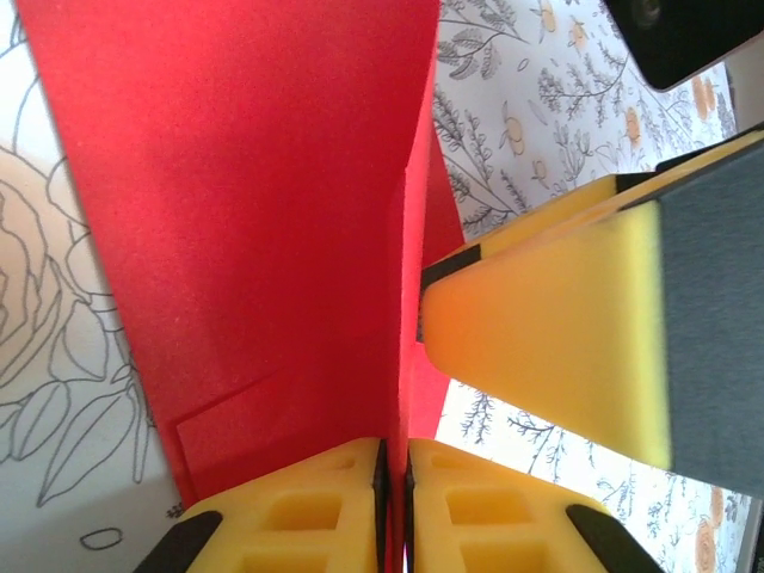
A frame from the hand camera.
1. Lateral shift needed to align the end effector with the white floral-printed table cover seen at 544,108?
right: 6.1 cm
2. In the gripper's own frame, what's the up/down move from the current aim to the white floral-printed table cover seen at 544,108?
up: 5.6 cm
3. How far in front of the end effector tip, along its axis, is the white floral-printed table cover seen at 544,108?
~12.7 cm
